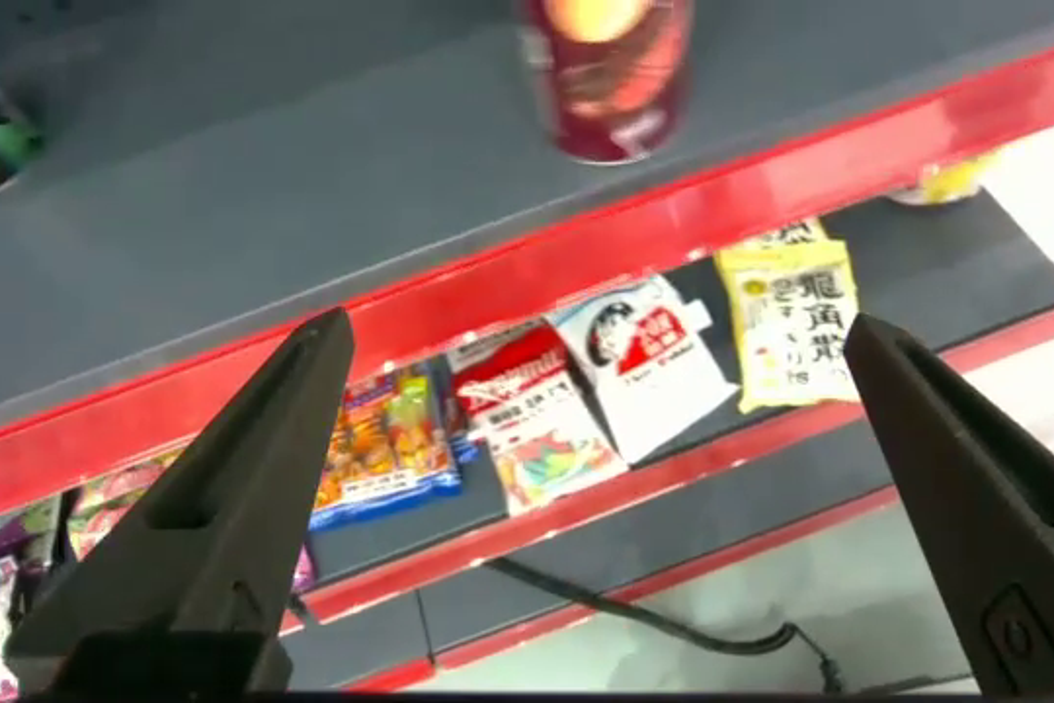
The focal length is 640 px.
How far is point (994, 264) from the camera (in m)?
0.691
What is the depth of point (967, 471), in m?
0.088
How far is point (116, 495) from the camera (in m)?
0.693
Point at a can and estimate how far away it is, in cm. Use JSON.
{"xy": [602, 45], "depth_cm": 23.5}
